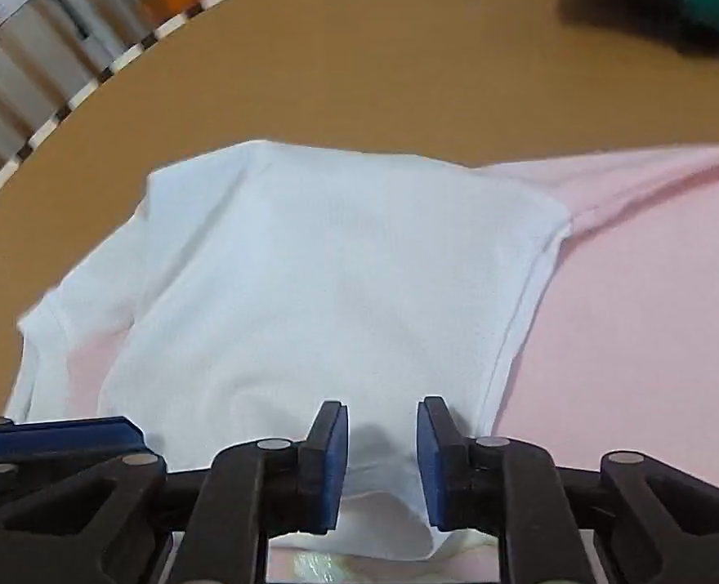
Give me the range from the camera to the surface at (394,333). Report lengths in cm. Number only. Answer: 18.3
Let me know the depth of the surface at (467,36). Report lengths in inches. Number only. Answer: 10.8
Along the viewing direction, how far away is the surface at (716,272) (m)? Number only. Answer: 0.155
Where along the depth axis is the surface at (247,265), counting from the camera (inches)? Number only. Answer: 8.6
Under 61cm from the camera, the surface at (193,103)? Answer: yes
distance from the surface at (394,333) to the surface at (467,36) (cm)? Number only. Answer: 16.9
